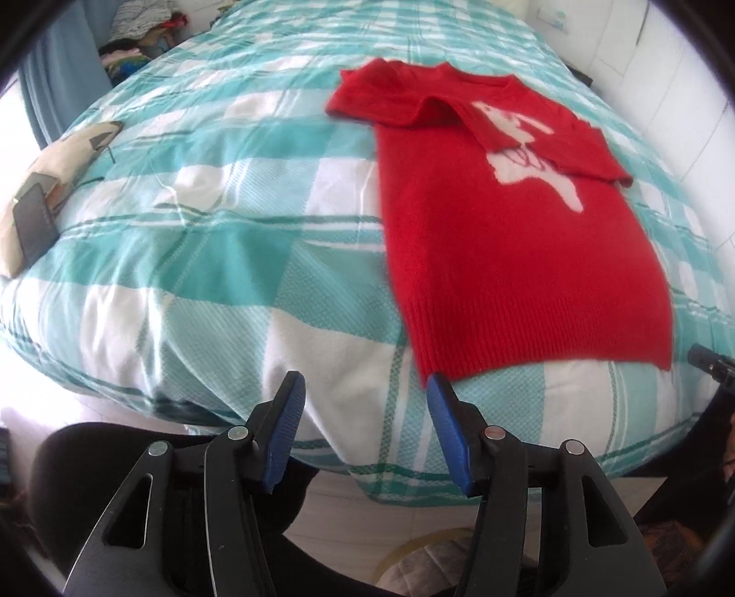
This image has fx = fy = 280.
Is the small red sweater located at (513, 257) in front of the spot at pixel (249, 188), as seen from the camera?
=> Yes
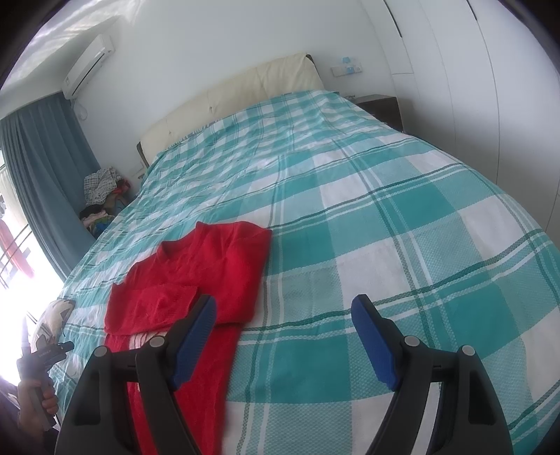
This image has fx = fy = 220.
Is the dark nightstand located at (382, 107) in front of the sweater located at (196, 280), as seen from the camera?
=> No
